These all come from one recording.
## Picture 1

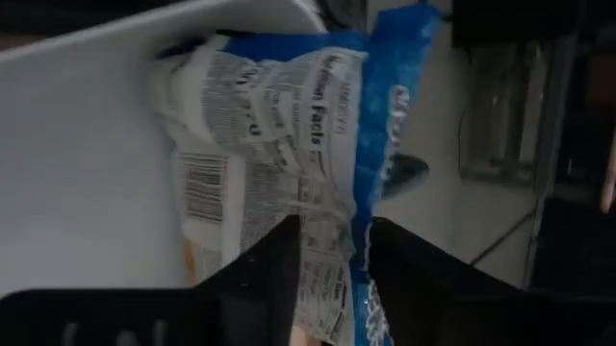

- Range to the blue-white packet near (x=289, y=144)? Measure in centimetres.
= 10.7
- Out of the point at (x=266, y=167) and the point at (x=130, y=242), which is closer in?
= point at (x=266, y=167)
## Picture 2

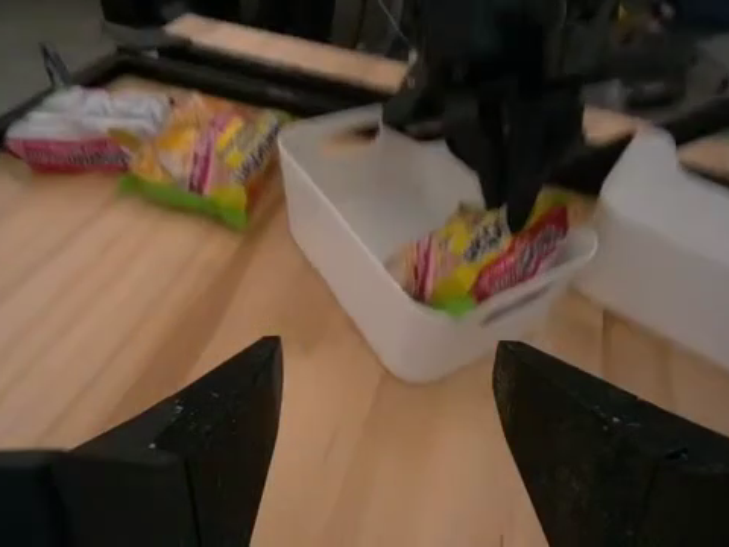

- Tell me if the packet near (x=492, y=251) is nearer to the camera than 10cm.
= no
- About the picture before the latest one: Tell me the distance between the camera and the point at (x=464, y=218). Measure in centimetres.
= 231.4
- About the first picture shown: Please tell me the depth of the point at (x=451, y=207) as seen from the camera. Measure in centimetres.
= 216.9
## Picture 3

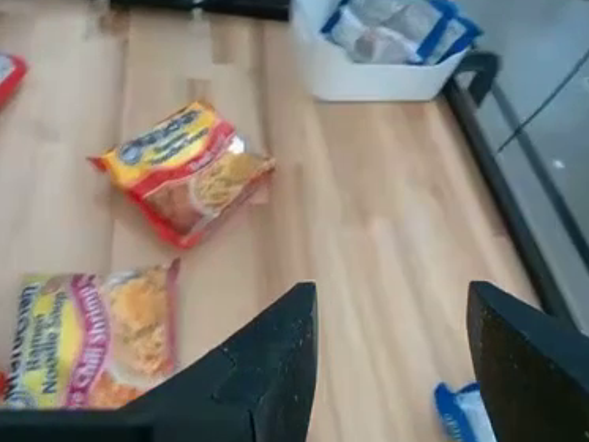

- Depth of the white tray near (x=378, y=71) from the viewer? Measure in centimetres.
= 58.1
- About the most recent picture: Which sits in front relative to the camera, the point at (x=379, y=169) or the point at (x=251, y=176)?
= point at (x=251, y=176)
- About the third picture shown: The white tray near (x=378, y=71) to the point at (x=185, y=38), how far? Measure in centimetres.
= 23.3
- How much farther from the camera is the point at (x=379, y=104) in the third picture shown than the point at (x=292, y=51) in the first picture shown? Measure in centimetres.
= 51.0
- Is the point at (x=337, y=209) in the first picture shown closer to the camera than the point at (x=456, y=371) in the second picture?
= yes
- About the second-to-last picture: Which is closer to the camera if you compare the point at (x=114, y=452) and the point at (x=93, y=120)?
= point at (x=114, y=452)
